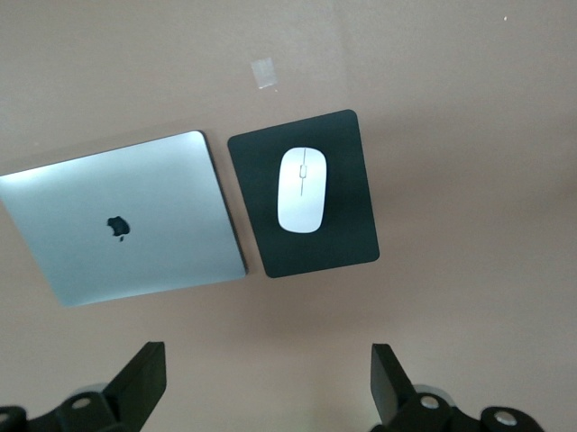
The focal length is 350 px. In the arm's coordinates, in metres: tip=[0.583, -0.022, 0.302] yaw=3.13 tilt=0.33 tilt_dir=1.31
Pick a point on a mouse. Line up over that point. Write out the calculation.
Mouse: at (303, 164)
Where the gripper would land: (301, 178)
Gap right in the image ≈ 0.003 m
Gap up in the image ≈ 0.016 m
Image right, in the arm's axes = (cos(yaw), sin(yaw)) = (cos(3.13), sin(3.13)) = (-1.000, 0.012)
Image up, in the arm's axes = (-sin(yaw), cos(yaw)) = (-0.012, -1.000)
Move = gap right * image right + gap up * image up = 0.003 * (-1.000, 0.012) + 0.016 * (-0.012, -1.000) = (-0.003, -0.016) m
New position = tip + move = (0.583, -0.022) + (-0.003, -0.016) = (0.580, -0.038) m
Length of the move = sqrt((-0.003)^2 + (-0.016)^2) = 0.016 m
Lined up before moving (within 0.02 m)? 0.016 < 0.02, so yes
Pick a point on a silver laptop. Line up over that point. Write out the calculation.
Silver laptop: at (129, 220)
Where the gripper would land: (301, 178)
Gap right in the image ≈ -0.235 m
Gap up in the image ≈ -0.063 m
Image right, in the arm's axes = (cos(yaw), sin(yaw)) = (cos(3.13), sin(3.13)) = (-1.000, 0.012)
Image up, in the arm's axes = (-sin(yaw), cos(yaw)) = (-0.012, -1.000)
Move = gap right * image right + gap up * image up = -0.235 * (-1.000, 0.012) + (-0.063) * (-0.012, -1.000) = (0.236, 0.060) m
New position = tip + move = (0.583, -0.022) + (0.236, 0.060) = (0.819, 0.038) m
Length of the move = sqrt(0.236^2 + 0.060^2) = 0.244 m
Lined up before moving (within 0.02 m)? 0.244 >= 0.02, so no
